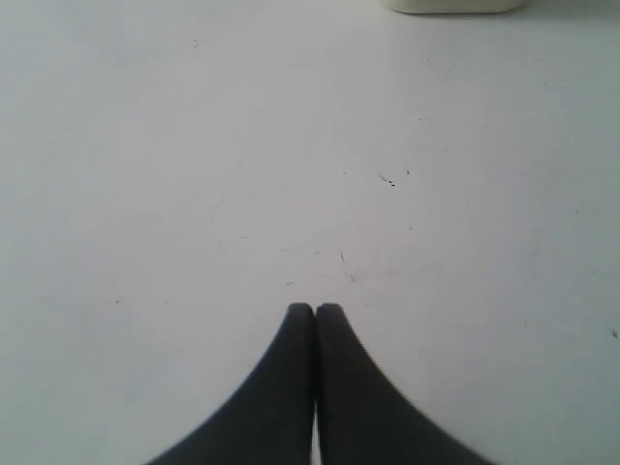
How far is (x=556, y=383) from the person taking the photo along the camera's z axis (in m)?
0.233

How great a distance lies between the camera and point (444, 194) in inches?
12.50

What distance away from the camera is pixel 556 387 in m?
0.231

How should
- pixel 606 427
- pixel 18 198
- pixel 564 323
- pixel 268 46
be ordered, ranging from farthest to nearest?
pixel 268 46, pixel 18 198, pixel 564 323, pixel 606 427

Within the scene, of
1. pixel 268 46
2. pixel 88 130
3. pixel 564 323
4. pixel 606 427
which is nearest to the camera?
pixel 606 427

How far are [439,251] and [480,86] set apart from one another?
17.6cm

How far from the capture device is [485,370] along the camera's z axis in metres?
0.238

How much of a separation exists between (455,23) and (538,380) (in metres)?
0.347

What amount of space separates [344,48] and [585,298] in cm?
29.1

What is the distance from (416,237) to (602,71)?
0.801 feet

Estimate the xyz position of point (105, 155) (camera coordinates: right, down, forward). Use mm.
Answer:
(-152, -42, 360)

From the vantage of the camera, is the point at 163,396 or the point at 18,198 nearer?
the point at 163,396

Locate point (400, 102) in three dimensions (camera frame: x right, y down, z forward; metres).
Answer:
(0.074, -0.088, 0.384)

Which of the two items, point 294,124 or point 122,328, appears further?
point 294,124

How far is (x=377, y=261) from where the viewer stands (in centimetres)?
28.5

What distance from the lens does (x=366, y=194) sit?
0.320 m

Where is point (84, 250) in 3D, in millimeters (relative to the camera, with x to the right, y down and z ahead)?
(-141, 25, 302)

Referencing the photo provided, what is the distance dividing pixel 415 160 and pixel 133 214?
19.8cm

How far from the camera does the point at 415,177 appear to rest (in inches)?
12.94

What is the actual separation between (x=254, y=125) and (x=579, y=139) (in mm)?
239

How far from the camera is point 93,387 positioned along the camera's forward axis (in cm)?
24.2

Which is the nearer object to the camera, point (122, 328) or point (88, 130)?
point (122, 328)

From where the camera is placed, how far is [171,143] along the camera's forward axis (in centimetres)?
36.4
